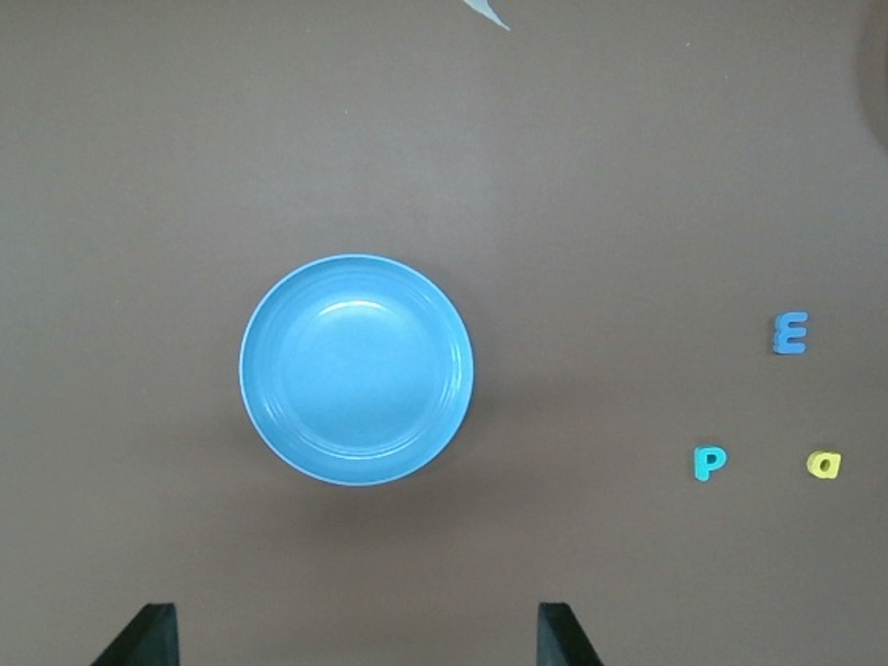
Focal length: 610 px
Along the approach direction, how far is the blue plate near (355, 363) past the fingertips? 37 cm
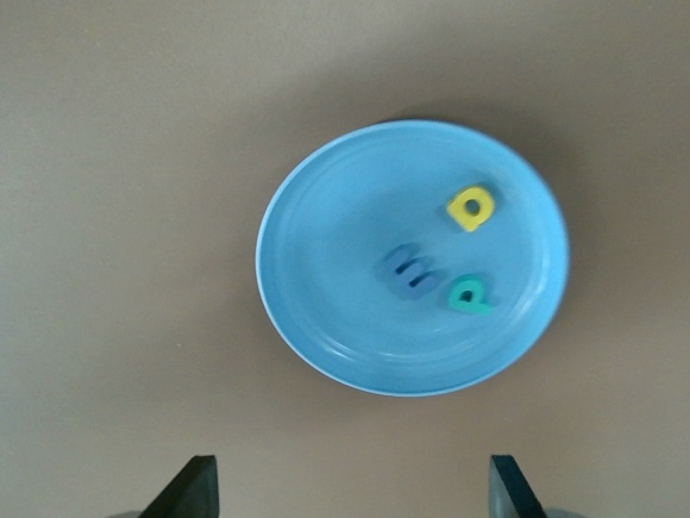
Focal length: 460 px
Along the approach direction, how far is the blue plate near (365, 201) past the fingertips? 13 cm
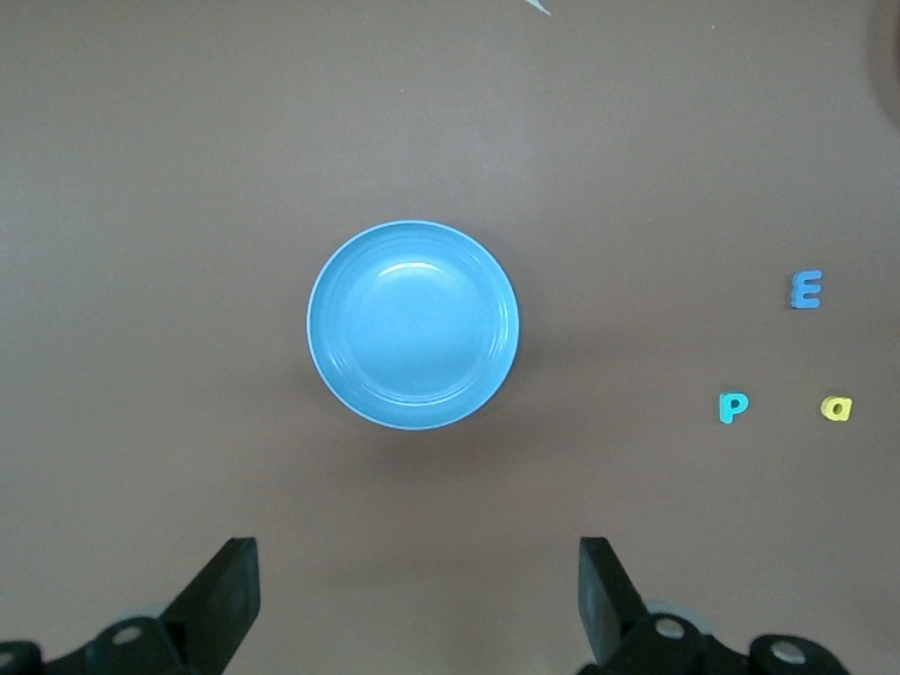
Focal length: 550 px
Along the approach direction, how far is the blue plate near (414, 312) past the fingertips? 37 cm
